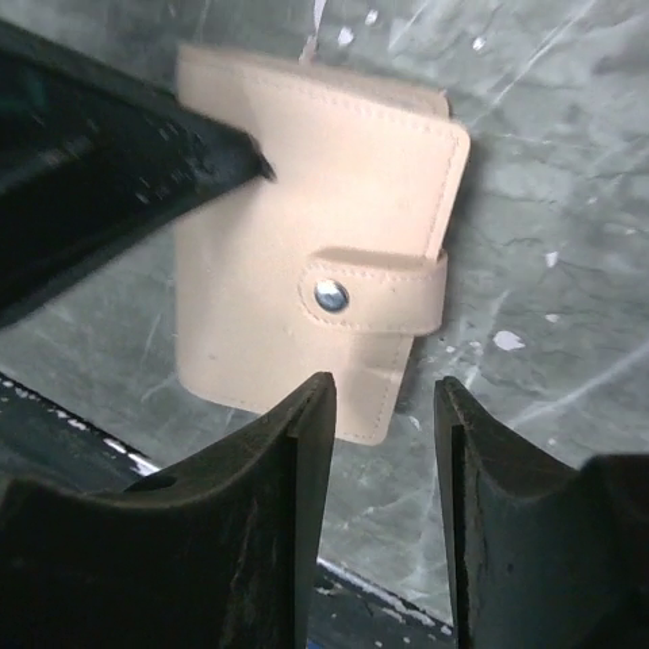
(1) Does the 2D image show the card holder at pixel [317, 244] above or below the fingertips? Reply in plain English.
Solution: In the 2D image, the card holder at pixel [317, 244] is above the fingertips.
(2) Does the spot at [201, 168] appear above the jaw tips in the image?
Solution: Yes.
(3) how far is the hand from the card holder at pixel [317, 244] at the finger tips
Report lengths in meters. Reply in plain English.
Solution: 0.04 m from the fingertips.
